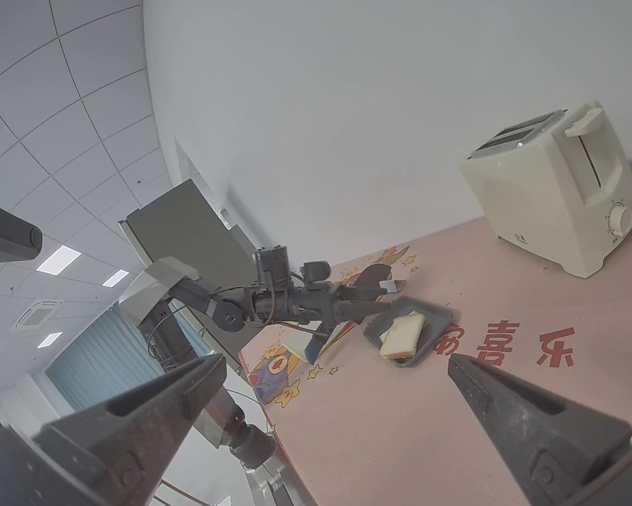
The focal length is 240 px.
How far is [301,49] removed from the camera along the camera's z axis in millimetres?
518

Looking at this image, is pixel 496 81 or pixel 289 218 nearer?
pixel 496 81

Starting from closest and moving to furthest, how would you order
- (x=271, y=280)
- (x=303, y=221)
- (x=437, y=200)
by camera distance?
(x=271, y=280)
(x=437, y=200)
(x=303, y=221)

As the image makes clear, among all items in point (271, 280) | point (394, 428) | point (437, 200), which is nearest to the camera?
point (394, 428)

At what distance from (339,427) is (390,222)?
1.850 feet

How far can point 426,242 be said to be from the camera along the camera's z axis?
0.584 m

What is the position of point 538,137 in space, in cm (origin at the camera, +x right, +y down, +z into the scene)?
(21.5, -11.2, 15.6)

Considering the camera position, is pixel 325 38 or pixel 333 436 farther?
pixel 325 38

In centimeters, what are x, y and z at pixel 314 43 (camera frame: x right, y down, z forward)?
(-1.5, -53.2, 47.7)

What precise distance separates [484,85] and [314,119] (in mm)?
475

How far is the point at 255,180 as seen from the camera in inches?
45.73

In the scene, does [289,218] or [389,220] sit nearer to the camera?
[389,220]

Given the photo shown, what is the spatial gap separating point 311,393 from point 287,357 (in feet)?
0.726

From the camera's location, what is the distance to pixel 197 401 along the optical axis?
3.07 inches

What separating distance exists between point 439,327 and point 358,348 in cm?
16.2

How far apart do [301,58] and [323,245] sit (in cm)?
72.7

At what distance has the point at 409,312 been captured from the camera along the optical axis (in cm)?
38.5

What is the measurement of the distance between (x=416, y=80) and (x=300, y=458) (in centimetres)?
67.5

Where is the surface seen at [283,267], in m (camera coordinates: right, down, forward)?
(-0.053, 0.024, 0.391)

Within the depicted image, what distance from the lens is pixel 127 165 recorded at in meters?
2.203

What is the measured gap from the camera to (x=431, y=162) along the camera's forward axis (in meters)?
0.477

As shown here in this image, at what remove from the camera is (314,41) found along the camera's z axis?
18.68 inches

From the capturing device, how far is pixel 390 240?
0.738 metres
